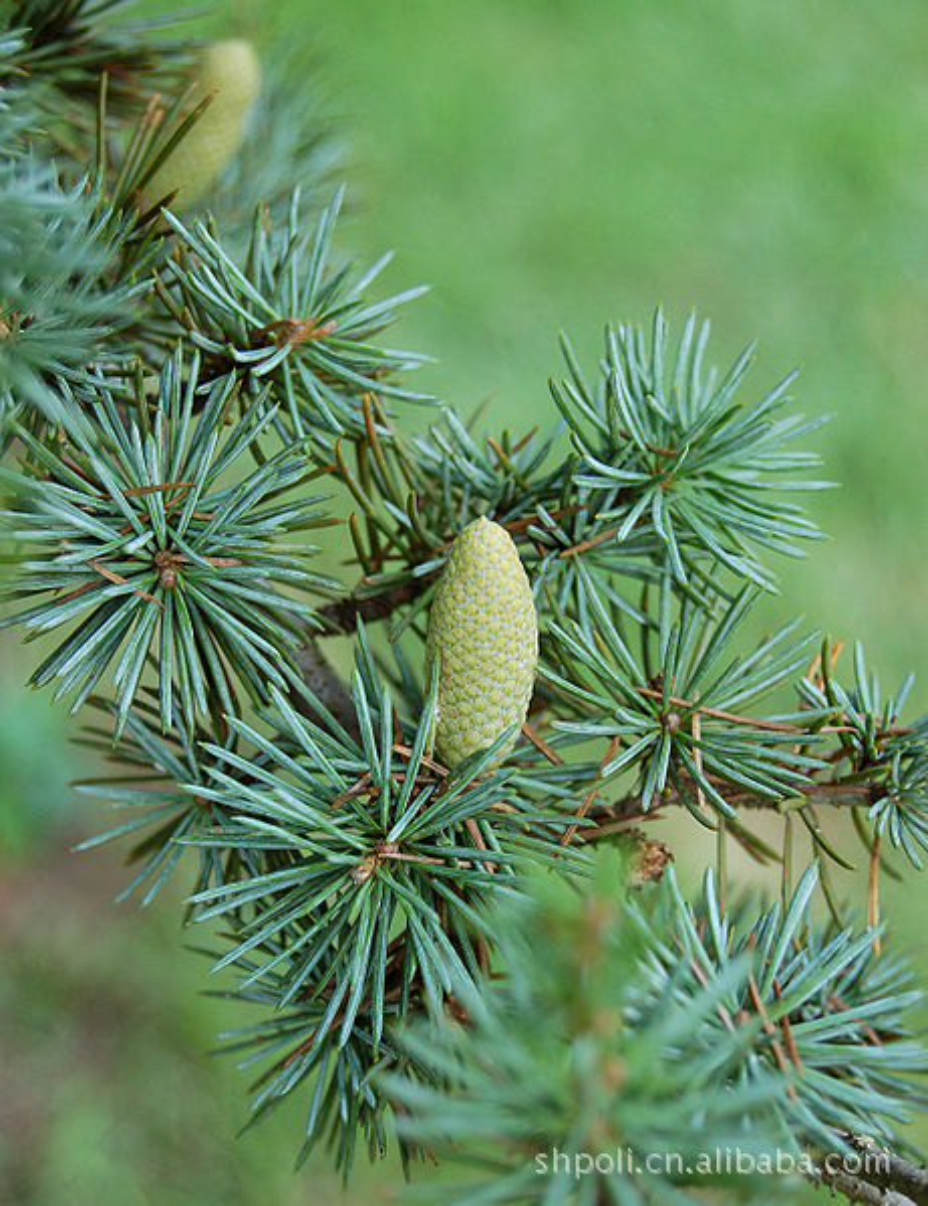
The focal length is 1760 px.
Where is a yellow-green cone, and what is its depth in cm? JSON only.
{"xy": [482, 643], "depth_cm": 34.7}
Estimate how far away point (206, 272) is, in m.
0.363
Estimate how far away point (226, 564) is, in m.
0.348
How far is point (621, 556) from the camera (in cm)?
40.2
